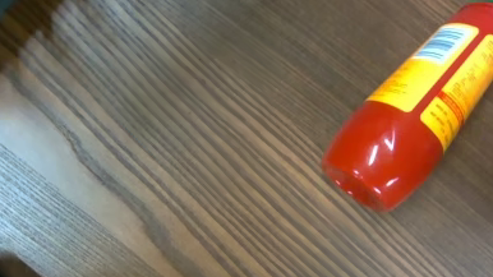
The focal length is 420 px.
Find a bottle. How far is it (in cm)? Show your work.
Position in the image: (396, 135)
Endpoints: (413, 55), (472, 108)
Size in the image = sqrt((472 - 413)^2 + (108 - 55)^2) = 79 px
Real size: about 4.9 cm
Depth = focal length * real size / size in the image = 420 * 4.9 / 79 = 26.1 cm
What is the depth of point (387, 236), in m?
0.311
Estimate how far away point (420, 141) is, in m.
0.249
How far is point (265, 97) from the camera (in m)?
0.306
